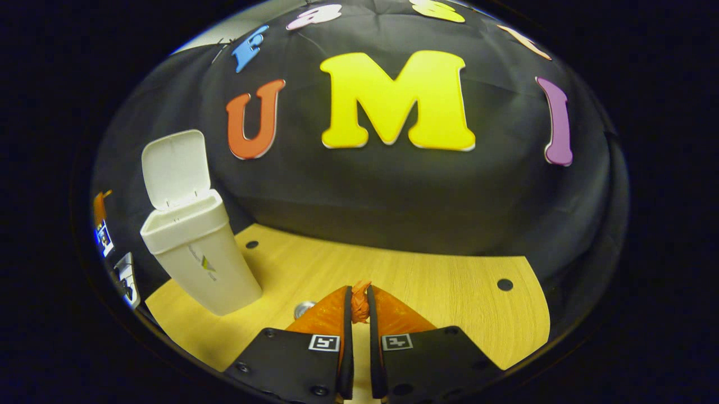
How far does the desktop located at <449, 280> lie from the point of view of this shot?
~41.4 centimeters.
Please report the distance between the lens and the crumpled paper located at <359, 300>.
~10.4 centimeters.
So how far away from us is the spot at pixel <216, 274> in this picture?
~26.6 centimeters.
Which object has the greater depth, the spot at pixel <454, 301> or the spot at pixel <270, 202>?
The spot at pixel <270, 202>.
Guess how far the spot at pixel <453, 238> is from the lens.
~46.8 centimeters.
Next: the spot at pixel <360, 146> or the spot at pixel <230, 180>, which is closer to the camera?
The spot at pixel <360, 146>.
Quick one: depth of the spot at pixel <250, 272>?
~34.1 centimeters.
